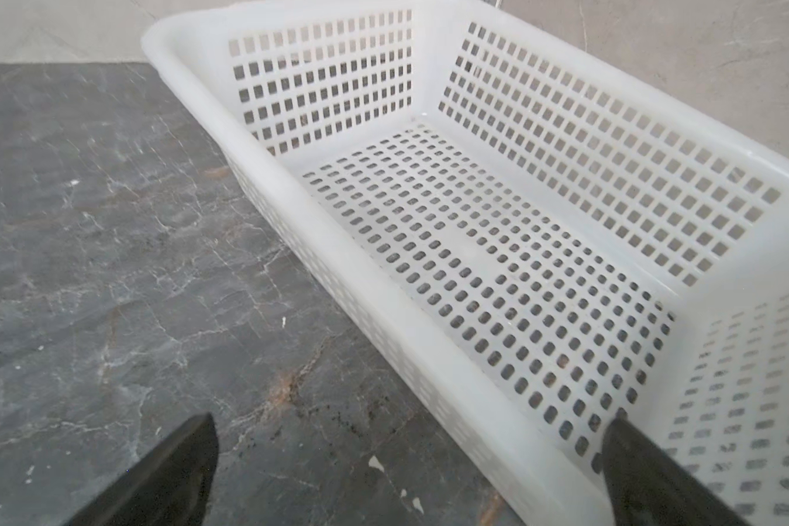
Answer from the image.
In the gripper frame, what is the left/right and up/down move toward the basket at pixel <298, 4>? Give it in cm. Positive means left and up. 7.2, 8.3
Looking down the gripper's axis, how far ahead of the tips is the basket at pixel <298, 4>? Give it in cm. 22.0
